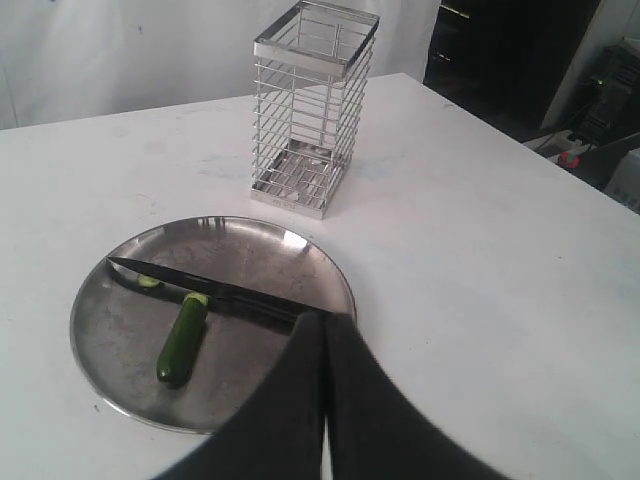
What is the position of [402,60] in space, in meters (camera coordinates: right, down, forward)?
(0.184, -0.345, 1.085)

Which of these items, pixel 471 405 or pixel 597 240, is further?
pixel 597 240

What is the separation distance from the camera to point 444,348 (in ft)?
1.598

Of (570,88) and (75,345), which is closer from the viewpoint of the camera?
(75,345)

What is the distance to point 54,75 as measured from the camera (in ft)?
2.368

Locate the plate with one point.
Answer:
(111, 399)

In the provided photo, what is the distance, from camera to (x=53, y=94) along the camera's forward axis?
0.735 m

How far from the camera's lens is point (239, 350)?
0.449 meters

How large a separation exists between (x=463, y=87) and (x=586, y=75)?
1.700 feet

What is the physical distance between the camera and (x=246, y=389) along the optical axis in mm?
418

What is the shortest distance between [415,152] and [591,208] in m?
0.278

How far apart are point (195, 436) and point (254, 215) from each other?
0.959 feet

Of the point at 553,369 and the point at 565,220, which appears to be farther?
the point at 565,220

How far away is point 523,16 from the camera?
2.115 metres

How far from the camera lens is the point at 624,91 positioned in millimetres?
2190

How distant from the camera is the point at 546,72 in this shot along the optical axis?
2.125m

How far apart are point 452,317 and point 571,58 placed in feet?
6.281

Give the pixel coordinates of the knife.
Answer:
(215, 294)

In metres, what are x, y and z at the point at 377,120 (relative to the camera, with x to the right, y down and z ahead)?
(0.108, -0.177, 0.897)
